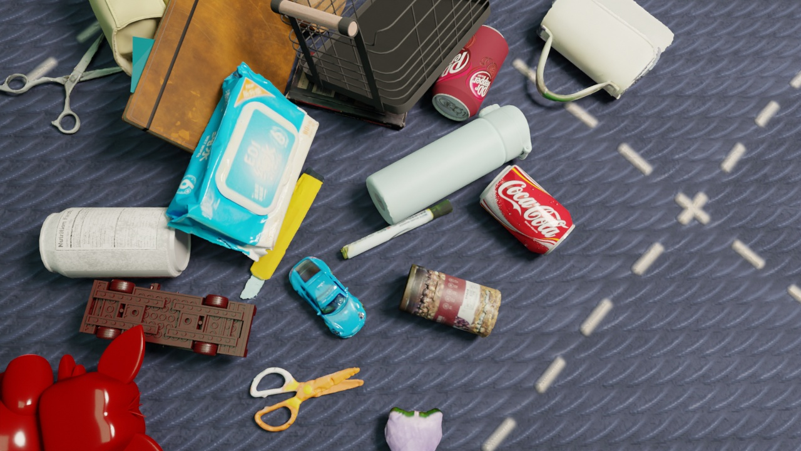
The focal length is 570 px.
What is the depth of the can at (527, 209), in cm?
68.4
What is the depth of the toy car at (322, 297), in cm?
65.7
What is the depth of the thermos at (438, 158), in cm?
69.3
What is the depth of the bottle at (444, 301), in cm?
65.3
